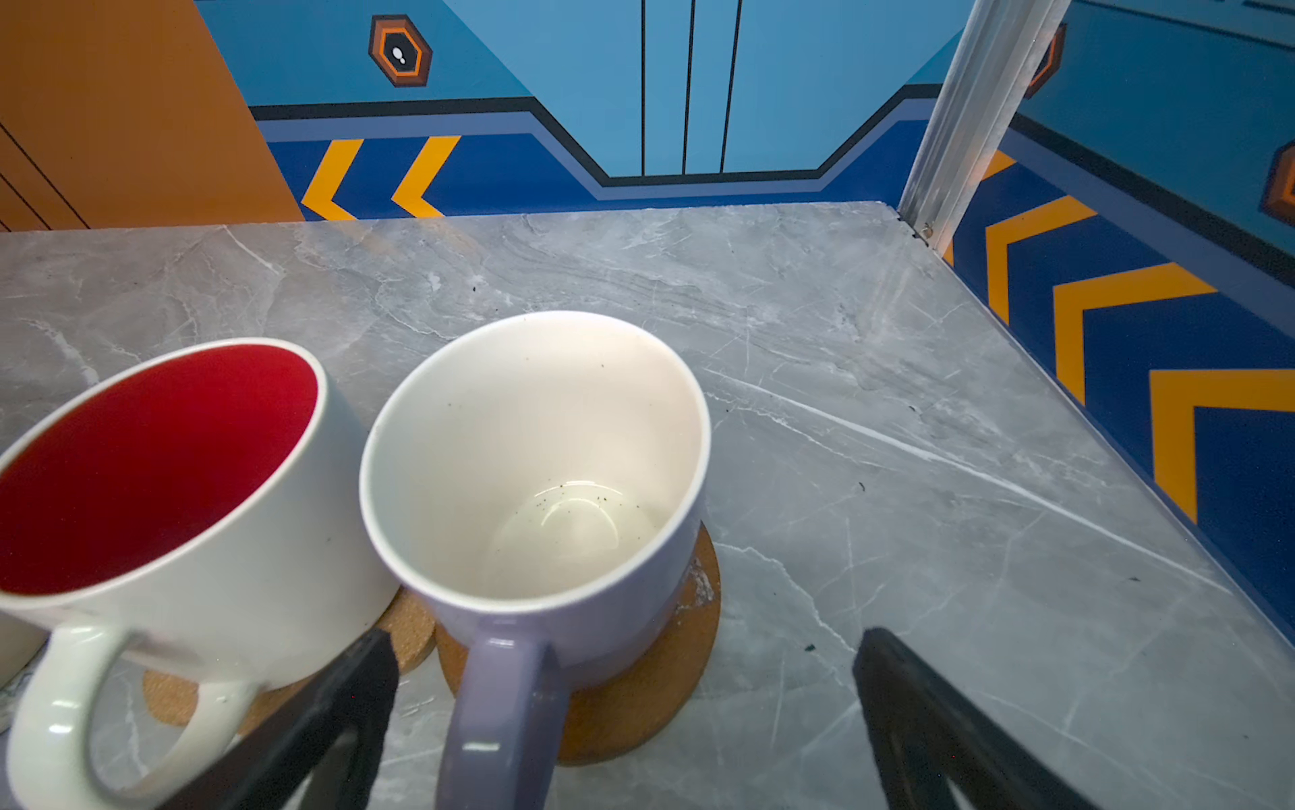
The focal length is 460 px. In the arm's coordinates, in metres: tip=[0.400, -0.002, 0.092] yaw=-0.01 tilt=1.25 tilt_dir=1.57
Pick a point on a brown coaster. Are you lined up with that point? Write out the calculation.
Brown coaster: pixel (618, 713)
Spot straight below the gripper: (631, 731)
Gap right in the picture ≈ -0.004 m
Gap up in the picture ≈ 0.004 m
Picture right, in the arm's axes = (cos(yaw), sin(yaw)) = (cos(-0.01), sin(-0.01)) = (1.000, -0.010)
Picture up, in the arm's axes = (-sin(yaw), cos(yaw)) = (0.010, 1.000)
Move = gap right × picture right + gap up × picture up = -0.004 × (1.000, -0.010) + 0.004 × (0.010, 1.000) = (-0.004, 0.004) m
Target = tip + move = (0.400, -0.002) + (-0.004, 0.004) = (0.396, 0.002) m
Length of the move = √((-0.004)² + 0.004²) = 0.006 m
Lined up (within 0.02 m)? 0.006 < 0.02, so yes
